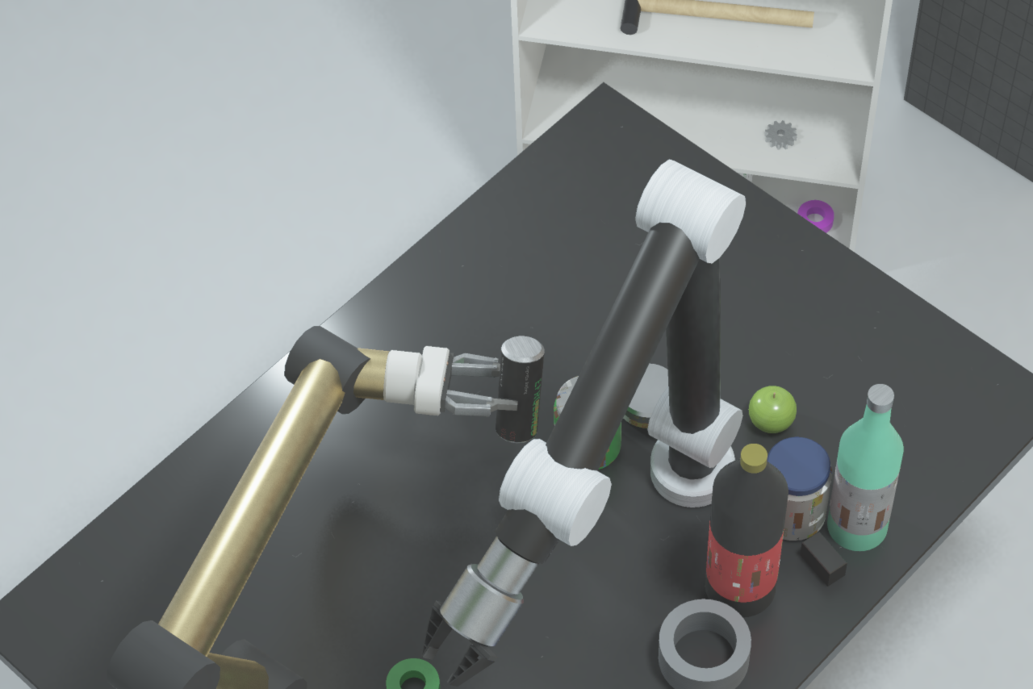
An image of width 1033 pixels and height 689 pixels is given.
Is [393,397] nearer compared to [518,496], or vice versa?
[518,496]

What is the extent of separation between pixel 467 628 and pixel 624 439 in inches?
25.37

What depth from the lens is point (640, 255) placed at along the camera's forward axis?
253.7cm

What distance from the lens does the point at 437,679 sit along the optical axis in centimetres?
289.0

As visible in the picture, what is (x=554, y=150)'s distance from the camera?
3371 mm

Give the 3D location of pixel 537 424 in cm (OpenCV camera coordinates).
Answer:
(2.6, 10.1, 300.5)

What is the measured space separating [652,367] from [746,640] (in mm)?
418

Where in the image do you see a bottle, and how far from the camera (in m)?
[866, 476], 2.848 m

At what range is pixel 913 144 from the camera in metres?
4.176

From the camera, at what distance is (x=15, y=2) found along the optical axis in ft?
14.515

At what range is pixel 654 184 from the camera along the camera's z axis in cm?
253.2

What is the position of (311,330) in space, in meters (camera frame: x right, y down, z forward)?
(-0.256, -0.018, 2.982)

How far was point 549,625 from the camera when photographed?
9.675ft

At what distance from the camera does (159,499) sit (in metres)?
3.067

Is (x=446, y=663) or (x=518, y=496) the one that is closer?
(x=518, y=496)

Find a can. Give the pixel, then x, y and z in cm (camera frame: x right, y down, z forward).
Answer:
[520, 388], at (0.4, 5.4, 294.8)

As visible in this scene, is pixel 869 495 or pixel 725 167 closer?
pixel 869 495

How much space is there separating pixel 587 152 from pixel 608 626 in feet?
2.452

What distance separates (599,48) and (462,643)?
110.5 cm
